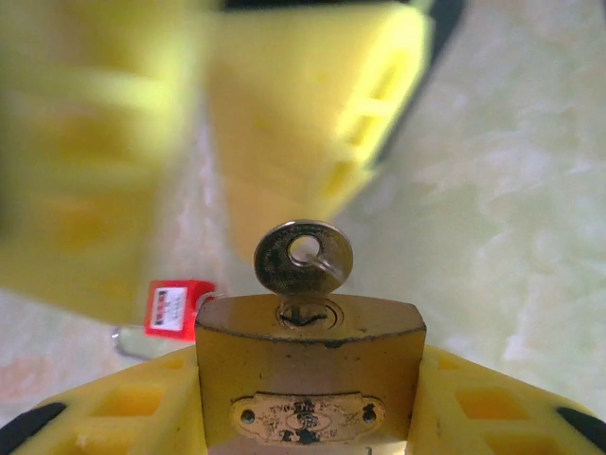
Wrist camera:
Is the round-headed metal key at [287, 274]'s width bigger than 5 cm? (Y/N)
N.
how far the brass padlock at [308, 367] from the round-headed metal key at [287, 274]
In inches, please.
About 0.8 in.
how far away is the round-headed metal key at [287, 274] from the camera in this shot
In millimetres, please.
About 80 mm.
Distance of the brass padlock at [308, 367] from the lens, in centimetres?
About 7.2 cm.
